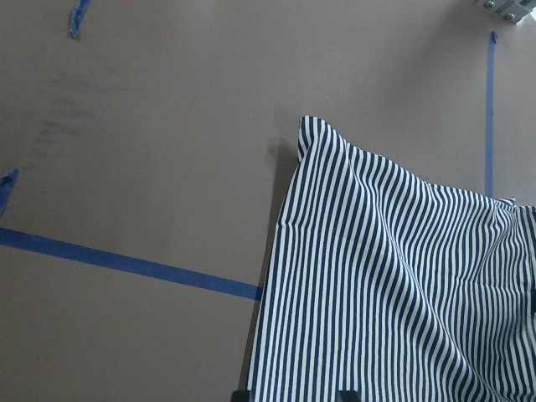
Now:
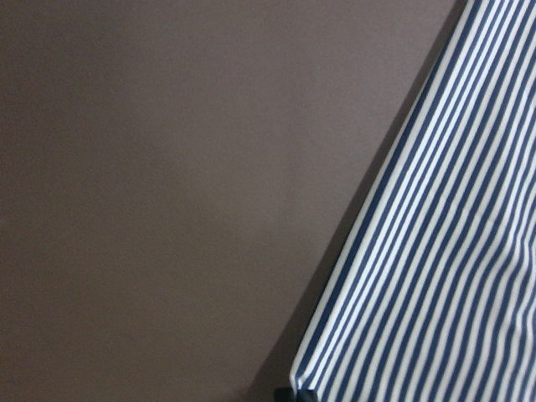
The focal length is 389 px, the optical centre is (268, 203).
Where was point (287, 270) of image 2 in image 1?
out of view
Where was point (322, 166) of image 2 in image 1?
out of view
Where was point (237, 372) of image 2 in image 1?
out of view
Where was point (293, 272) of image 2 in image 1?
out of view
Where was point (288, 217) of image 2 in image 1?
out of view
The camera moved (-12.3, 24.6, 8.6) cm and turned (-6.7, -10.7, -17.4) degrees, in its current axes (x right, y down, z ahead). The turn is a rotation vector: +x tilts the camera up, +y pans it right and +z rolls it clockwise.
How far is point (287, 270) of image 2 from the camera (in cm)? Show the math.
Same point in image 1: out of view, so can't triangulate
Depth by eye ≈ 16.3 cm
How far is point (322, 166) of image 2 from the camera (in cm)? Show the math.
Same point in image 1: out of view, so can't triangulate
Depth by eye ≈ 16.7 cm
